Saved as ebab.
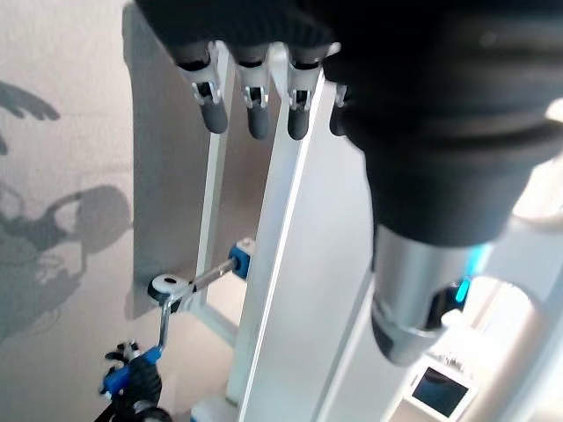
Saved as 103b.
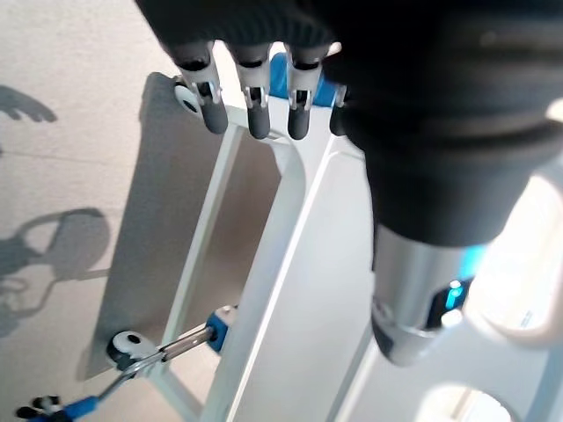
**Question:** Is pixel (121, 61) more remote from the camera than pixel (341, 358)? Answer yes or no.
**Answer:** yes

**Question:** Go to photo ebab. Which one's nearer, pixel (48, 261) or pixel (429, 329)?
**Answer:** pixel (429, 329)

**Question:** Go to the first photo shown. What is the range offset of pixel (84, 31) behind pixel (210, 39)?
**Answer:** 42 centimeters

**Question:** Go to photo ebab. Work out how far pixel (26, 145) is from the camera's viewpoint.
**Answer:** 50 centimeters

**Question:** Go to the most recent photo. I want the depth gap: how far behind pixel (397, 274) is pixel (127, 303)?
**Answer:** 70 centimeters

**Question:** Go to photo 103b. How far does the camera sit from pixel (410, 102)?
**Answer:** 5 centimeters

